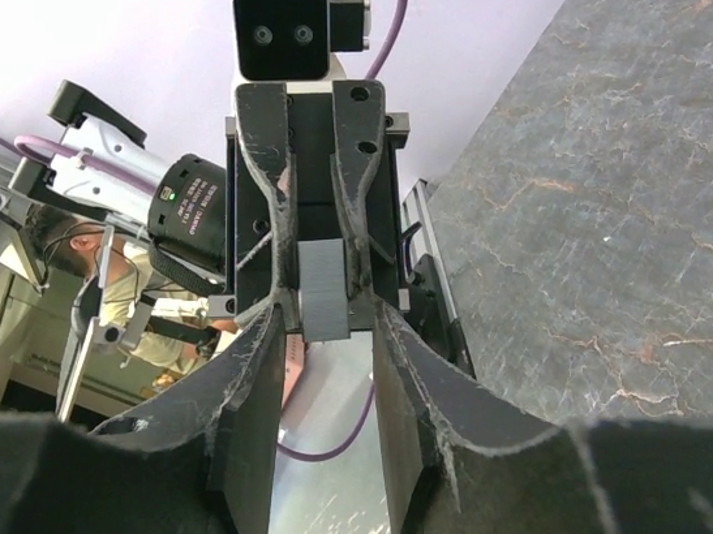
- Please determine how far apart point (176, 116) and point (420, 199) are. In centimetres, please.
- My estimate is 37.5 cm.
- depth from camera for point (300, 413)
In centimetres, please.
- About 90.0 cm from the camera.
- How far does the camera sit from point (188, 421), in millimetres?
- It's about 74 mm away.
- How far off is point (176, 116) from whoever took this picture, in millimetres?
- I'd estimate 806 mm.
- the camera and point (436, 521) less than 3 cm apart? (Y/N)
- N
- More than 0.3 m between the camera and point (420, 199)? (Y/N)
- Y
